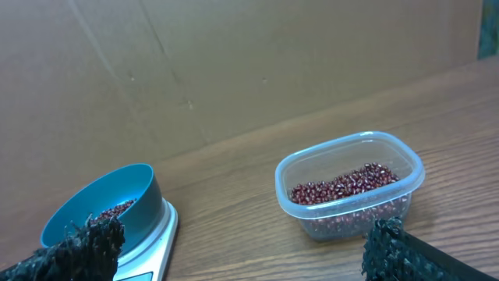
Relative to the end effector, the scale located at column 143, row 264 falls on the left.
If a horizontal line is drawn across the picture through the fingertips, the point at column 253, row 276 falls below it.
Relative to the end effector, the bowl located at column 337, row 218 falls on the right.
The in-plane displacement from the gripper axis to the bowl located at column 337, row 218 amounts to 9.7 cm right and 12.2 cm down.
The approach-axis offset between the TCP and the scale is 17.0 cm.
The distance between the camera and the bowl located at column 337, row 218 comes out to 27.6 cm.
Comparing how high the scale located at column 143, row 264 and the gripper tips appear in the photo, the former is lower.
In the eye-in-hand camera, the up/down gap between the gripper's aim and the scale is 22.8 cm down.
